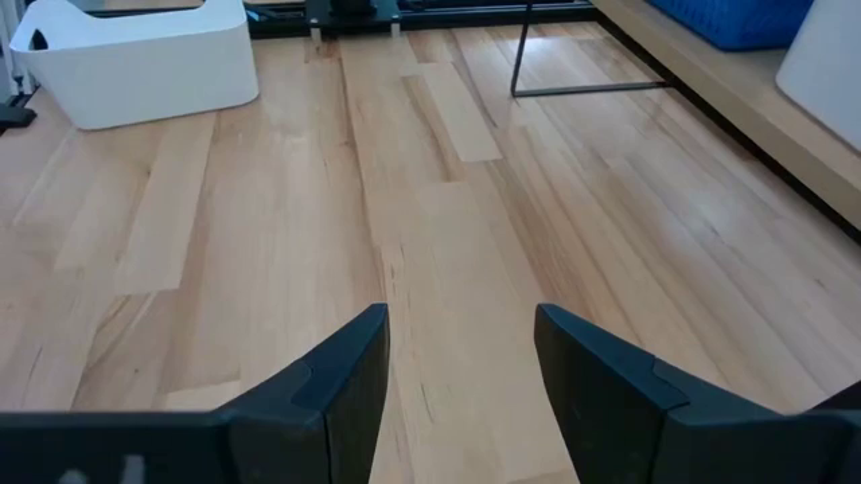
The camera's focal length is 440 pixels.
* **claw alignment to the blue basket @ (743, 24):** right by 15.3 cm, up by 8.4 cm
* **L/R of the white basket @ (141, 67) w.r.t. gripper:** left
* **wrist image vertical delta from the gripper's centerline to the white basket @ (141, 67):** up by 6.9 cm
